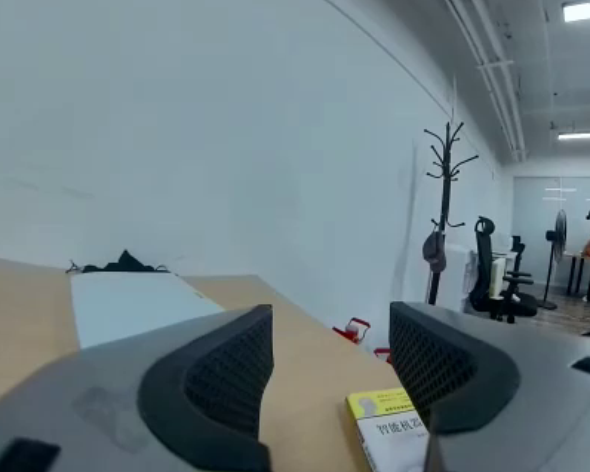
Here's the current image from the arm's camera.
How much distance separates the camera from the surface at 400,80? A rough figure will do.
The surface at 400,80 lies at roughly 115 cm from the camera.

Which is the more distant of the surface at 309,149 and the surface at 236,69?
Comparing how far the surface at 309,149 and the surface at 236,69 are from the camera, the farther is the surface at 309,149.

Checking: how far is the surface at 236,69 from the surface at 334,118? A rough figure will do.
The Euclidean distance from the surface at 236,69 to the surface at 334,118 measures 47 cm.

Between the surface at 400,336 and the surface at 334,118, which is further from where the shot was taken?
Checking the surface at 334,118 against the surface at 400,336, the farther from the camera turns out to be the surface at 334,118.

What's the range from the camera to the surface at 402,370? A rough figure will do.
Measured from the camera, the surface at 402,370 is 8 cm away.

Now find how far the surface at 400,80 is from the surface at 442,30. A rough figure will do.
Measured in 3D, the distance from the surface at 442,30 to the surface at 400,80 is 153 cm.

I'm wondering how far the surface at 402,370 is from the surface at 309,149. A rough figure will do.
The segment joining the surface at 309,149 and the surface at 402,370 has a length of 88 cm.

